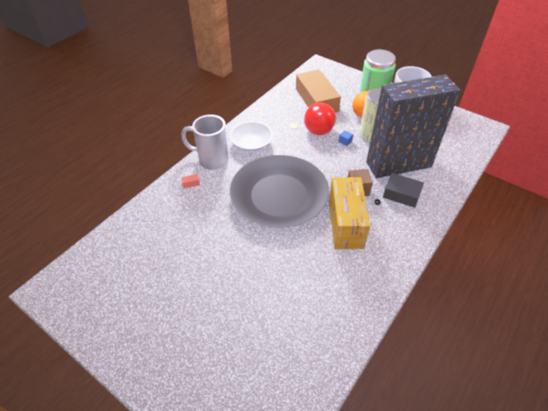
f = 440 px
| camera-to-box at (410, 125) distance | 91.7 cm |
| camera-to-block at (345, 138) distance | 108.0 cm |
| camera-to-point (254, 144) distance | 109.5 cm |
